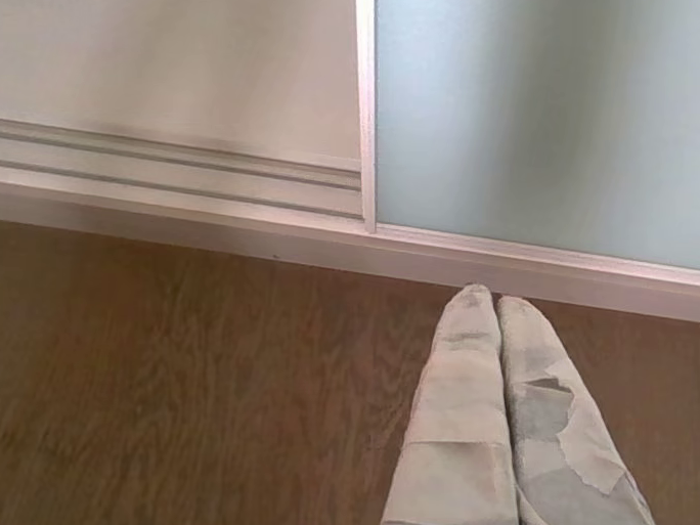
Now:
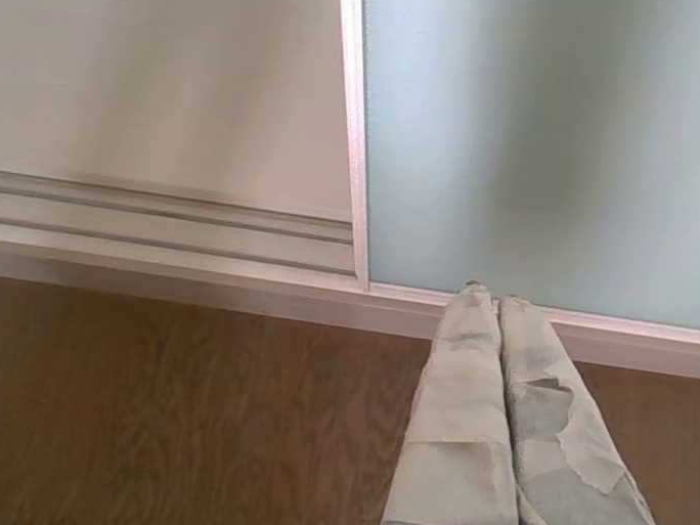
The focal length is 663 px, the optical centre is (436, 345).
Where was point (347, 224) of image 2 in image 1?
[355, 174]
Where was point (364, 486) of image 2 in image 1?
[371, 417]
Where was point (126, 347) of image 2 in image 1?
[143, 288]
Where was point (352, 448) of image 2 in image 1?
[360, 382]
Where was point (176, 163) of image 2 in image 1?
[191, 114]
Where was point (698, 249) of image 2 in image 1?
[687, 181]
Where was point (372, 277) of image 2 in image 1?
[379, 220]
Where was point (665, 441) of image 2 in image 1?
[658, 377]
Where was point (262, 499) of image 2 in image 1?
[274, 428]
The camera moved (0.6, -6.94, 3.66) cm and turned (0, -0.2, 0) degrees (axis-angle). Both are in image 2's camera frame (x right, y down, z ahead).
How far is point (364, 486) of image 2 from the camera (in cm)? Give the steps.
In image 1: (371, 417)
Lens distortion: small
Corrected for the turn = (371, 417) rotated by (0, 0.2, 0) degrees = (373, 417)
Disparity in y = 417 − 486 = -69 px
Pixels from centre = 417 − 345 = 72 px
Depth = (focal length × move down − pixels from centre × move ahead) / disparity = (663 × (-6.94) − 72 × 3.66) / (-69) = (-4601.22 − 263.52) / (-69) = -4864.74 / (-69) = 70.5 cm
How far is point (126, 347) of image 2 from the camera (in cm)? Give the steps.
In image 1: (143, 288)
Lens distortion: small
Corrected for the turn = (143, 288) rotated by (0, 0.2, 0) degrees = (146, 288)
Disparity in y = 288 − 347 = -59 px
Pixels from centre = 288 − 345 = -57 px
Depth = (focal length × move down − pixels from centre × move ahead) / disparity = (663 × (-6.94) − (-57) × 3.66) / (-59) = (-4601.22 − (-208.62)) / (-59) = -4392.6 / (-59) = 74.5 cm
